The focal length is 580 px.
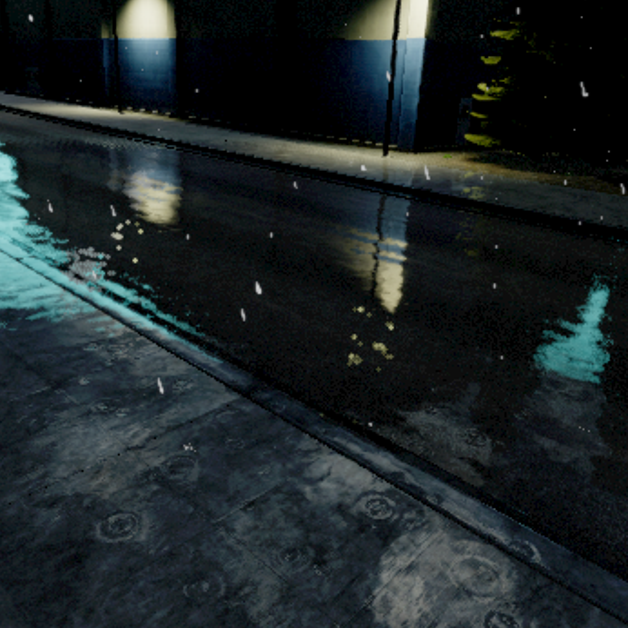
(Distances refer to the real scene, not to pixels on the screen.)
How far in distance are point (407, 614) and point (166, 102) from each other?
43361 millimetres

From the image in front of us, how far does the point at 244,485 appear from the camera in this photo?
4.69 metres

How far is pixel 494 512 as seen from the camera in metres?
4.46

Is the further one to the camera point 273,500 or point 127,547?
point 273,500

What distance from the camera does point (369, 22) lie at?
28.1 meters

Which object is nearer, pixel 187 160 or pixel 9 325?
pixel 9 325

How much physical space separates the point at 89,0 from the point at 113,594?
5248 centimetres

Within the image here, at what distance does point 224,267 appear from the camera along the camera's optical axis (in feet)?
34.5

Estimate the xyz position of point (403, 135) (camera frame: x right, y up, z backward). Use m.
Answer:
(4.45, 8.85, -27.84)

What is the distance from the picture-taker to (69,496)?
451 cm

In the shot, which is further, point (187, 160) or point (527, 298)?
point (187, 160)

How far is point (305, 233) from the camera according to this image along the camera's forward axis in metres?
13.1

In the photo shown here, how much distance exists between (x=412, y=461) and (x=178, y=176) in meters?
15.8

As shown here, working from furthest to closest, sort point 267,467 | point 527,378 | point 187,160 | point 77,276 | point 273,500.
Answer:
point 187,160, point 77,276, point 527,378, point 267,467, point 273,500

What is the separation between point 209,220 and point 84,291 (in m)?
5.77

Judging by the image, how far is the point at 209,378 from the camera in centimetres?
623

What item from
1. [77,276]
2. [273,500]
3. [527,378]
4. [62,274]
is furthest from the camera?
[77,276]

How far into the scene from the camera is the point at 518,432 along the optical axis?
5976 mm

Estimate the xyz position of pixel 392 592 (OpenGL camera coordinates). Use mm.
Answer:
(509, -1751, -3794)

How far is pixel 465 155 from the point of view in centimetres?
2820

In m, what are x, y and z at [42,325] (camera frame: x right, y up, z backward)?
(-3.31, -0.12, -7.28)

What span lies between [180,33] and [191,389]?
38.8 m

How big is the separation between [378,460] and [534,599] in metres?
1.61
